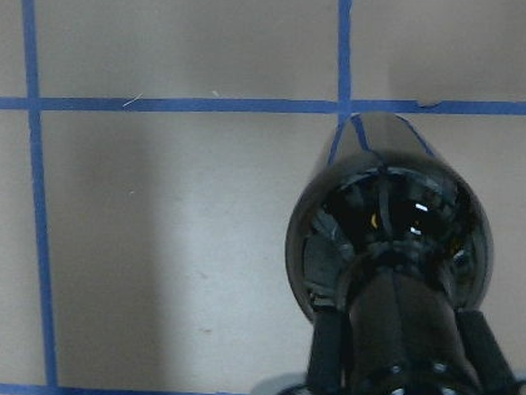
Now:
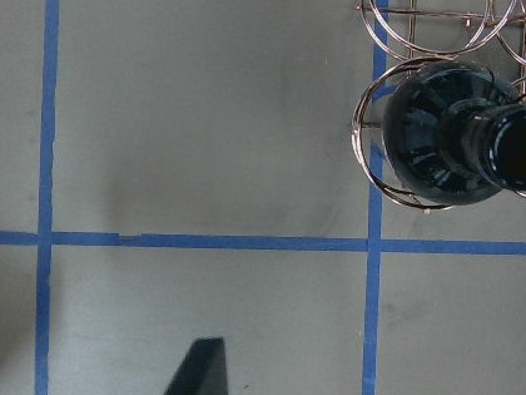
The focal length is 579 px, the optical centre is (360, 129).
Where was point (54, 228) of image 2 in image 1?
[354, 97]
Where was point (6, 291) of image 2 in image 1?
[309, 159]
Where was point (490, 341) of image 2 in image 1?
out of view
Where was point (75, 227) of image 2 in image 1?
[375, 95]
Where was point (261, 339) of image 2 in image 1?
out of view
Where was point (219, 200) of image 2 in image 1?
[520, 64]
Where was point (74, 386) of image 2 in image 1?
hidden
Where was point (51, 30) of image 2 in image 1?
out of view
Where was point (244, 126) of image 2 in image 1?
out of view
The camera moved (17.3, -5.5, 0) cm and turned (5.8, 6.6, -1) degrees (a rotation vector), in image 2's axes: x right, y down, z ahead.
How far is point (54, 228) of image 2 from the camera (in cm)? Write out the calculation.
In image 1: (354, 97)
Lens distortion: small
Without the rotation = (354, 97) rotated by (-5.8, -6.6, 1) degrees = (287, 155)
Shift in x = 287 - 54 = 233 px
Pixels from centre = 287 - 360 = -73 px
Depth = (focal length * move right - pixels from centre * move ahead) / shift = (579 * 17.3 - (-73) * 0) / 233 = (10016.7 - 0) / 233 = 10016.7 / 233 = 43.0 cm
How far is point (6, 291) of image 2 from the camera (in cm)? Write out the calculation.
In image 1: (309, 159)
Lens distortion: small
Without the rotation = (309, 159) rotated by (-5.8, -6.6, 1) degrees = (239, 218)
Shift in x = 239 - 6 = 233 px
Pixels from centre = 239 - 360 = -121 px
Depth = (focal length * move right - pixels from centre * move ahead) / shift = (579 * 17.3 - (-121) * 0) / 233 = (10016.7 - 0) / 233 = 10016.7 / 233 = 43.0 cm
